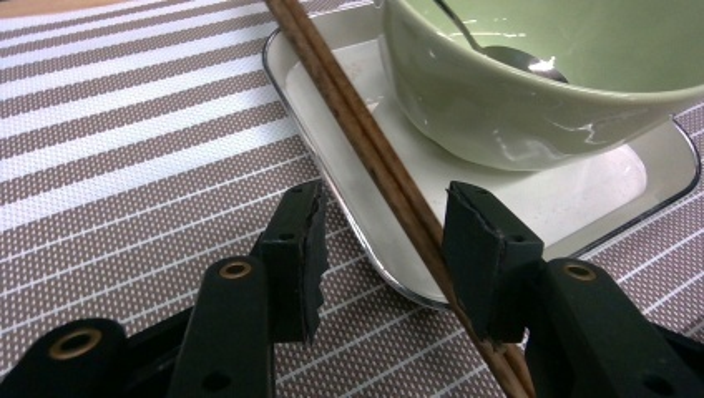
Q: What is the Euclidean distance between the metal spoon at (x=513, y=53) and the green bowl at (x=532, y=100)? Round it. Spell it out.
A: eight centimetres
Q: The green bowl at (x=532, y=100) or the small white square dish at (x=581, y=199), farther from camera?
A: the small white square dish
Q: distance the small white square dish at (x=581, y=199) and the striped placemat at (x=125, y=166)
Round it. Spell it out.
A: nineteen centimetres
